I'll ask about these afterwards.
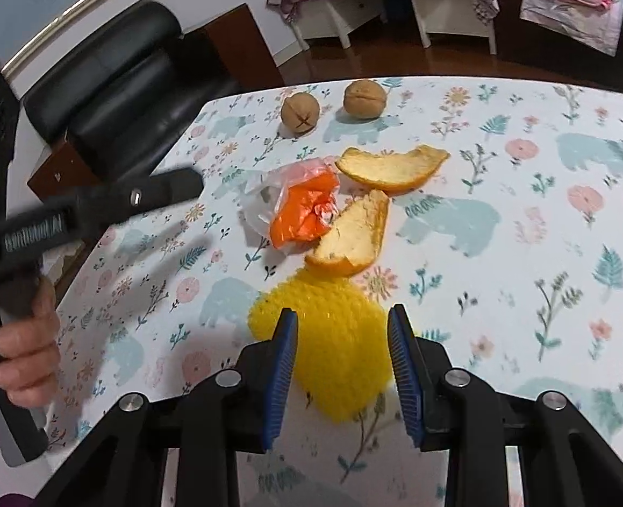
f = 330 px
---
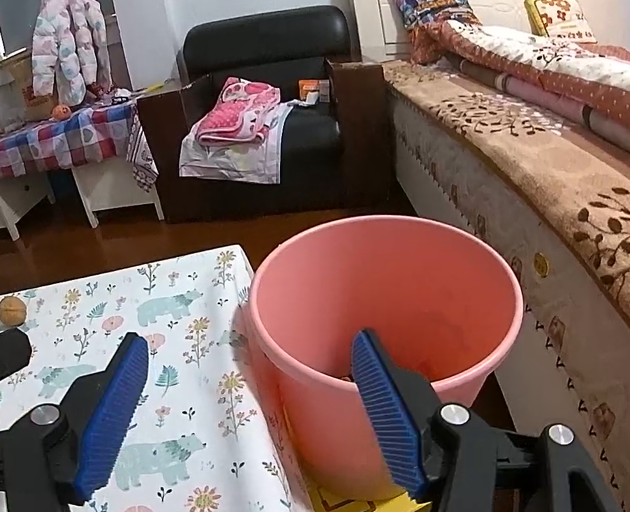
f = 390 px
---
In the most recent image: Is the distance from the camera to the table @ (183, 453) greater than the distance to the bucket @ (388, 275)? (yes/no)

No.

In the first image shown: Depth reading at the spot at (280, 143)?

0.284 m.

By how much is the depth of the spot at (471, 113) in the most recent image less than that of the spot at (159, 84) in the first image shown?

0.342 m.

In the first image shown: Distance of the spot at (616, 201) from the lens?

0.128 m.

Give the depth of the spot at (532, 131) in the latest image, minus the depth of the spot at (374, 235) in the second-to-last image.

0.482 m.

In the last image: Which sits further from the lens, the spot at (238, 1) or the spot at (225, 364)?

The spot at (238, 1).

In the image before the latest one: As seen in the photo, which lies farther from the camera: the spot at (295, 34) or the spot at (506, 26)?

The spot at (295, 34).

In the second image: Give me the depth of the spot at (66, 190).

1.896 m.

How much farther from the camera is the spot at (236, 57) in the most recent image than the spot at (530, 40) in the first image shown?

0.783 m.

